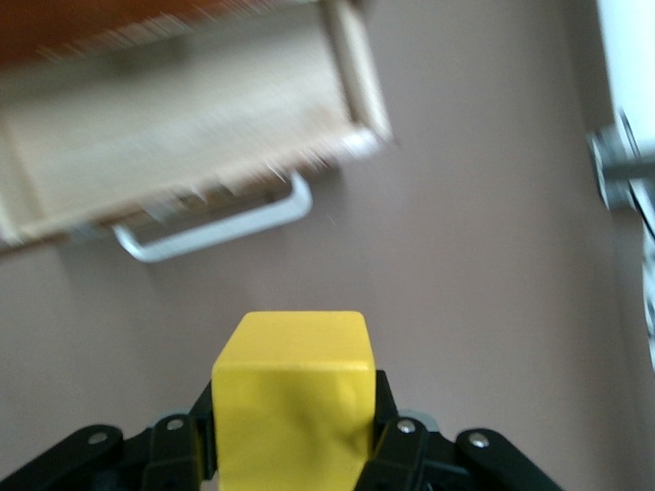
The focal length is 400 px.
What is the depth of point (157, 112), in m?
0.362
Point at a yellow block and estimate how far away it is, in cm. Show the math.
Location: (294, 372)
Edges: (213, 401), (374, 401)
Apparent span = 374 - 213 = 161 px
True span ≈ 5.1 cm
Distance from the camera = focal length · true span / apparent span = 400 · 5.1 / 161 = 12.7 cm
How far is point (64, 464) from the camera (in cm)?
9.7
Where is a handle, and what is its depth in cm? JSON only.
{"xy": [288, 210], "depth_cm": 41.6}
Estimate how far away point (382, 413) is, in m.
0.124
